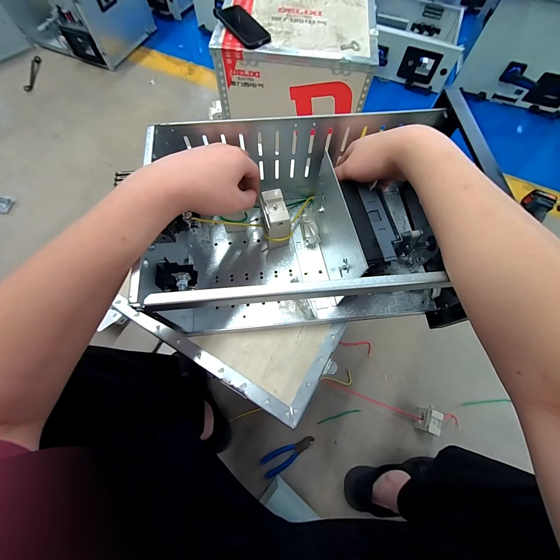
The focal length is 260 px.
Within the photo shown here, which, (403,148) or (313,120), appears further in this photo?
(313,120)

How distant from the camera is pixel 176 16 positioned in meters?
1.54

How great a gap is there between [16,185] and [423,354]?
1680 millimetres

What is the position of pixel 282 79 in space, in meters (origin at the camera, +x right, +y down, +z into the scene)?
(0.007, -0.573, 0.739)

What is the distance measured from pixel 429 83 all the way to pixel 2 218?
2001 millimetres

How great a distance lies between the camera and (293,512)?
1.804 ft

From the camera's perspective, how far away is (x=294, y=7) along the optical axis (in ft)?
2.50

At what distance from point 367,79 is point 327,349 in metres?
0.75

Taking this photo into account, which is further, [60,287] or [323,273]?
[323,273]

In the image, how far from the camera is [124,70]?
1390 mm

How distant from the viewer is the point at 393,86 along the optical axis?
1.35 m

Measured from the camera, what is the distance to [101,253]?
230 mm

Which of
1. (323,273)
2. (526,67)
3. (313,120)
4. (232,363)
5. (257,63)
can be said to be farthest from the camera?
(526,67)

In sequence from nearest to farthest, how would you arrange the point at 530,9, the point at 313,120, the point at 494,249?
the point at 494,249
the point at 313,120
the point at 530,9

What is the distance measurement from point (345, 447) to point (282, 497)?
26.3 cm

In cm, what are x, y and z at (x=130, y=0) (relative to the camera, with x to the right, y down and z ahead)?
(-78.3, -146.1, 134.9)

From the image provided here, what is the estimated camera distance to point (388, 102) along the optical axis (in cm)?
139.8

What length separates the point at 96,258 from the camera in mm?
229

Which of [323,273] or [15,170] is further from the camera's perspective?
[15,170]

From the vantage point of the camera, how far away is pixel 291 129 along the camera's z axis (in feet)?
1.17

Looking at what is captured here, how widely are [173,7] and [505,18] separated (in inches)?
66.90

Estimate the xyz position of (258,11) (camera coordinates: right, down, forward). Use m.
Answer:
(-0.063, -0.779, 0.747)

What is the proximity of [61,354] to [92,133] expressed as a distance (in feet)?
4.45
